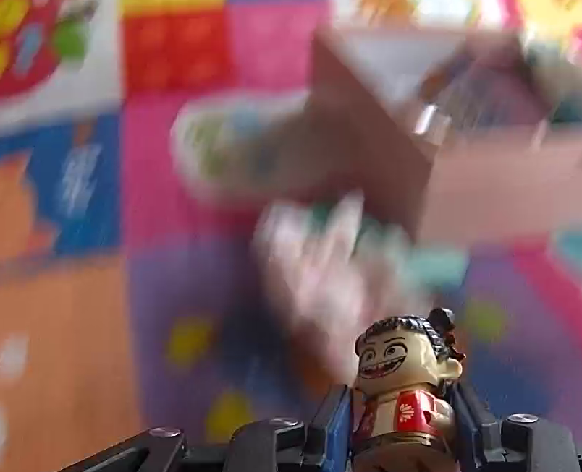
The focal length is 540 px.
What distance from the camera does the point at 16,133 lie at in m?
0.392

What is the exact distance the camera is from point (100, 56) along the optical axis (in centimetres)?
43.3

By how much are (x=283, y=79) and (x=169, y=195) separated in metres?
0.190

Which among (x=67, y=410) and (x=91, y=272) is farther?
(x=91, y=272)

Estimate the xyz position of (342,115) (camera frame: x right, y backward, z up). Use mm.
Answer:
(32, -342, 78)

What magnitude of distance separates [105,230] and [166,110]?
0.150m

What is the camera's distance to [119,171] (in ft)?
1.123

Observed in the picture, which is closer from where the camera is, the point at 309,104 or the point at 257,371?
the point at 257,371

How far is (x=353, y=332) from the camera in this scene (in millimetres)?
199

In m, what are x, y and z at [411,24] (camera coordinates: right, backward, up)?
(0.088, -0.394, 0.166)

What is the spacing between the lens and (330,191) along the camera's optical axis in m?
0.324

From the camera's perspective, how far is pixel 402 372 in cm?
12.8

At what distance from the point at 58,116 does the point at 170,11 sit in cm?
13.7

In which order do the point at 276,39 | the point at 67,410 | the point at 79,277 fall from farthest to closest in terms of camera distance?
the point at 276,39
the point at 79,277
the point at 67,410

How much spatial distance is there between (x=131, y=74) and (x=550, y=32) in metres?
0.456

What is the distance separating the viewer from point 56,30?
428 millimetres

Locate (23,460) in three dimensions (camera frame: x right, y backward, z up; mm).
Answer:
(-110, -182, -84)

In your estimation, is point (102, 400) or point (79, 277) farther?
point (79, 277)

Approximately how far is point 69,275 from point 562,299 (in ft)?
0.840

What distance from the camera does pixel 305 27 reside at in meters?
0.477

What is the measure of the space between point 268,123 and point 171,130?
71mm

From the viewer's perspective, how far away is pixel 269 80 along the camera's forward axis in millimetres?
458

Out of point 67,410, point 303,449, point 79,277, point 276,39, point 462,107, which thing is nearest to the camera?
point 303,449
